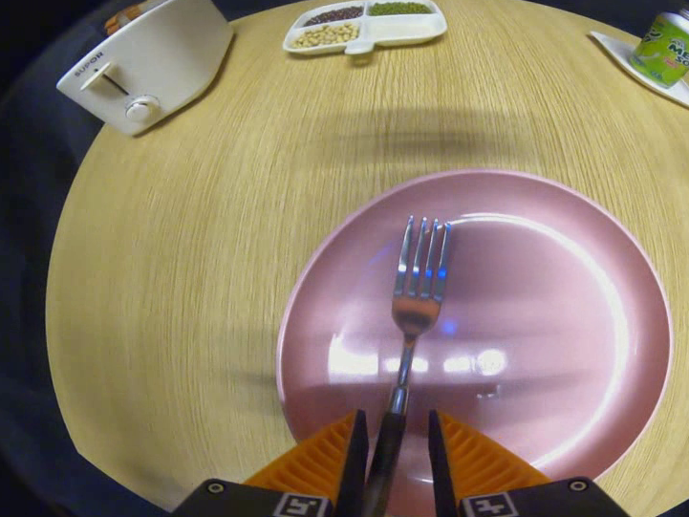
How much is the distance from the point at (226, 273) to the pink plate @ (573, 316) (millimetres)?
207 millimetres
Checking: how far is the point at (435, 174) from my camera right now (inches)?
5.6 inches
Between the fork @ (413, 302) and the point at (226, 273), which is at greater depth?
the point at (226, 273)
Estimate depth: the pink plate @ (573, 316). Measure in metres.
0.130 metres
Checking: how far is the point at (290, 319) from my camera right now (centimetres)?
13.8 centimetres
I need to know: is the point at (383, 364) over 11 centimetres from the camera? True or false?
true
